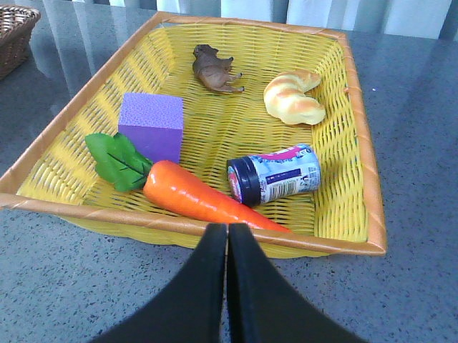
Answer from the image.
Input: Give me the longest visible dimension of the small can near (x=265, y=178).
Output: 0.084 m.
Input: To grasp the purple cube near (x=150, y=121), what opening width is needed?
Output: 0.059 m.
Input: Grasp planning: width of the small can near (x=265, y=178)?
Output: 0.042 m.
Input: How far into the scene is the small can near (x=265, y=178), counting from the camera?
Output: 0.315 m.
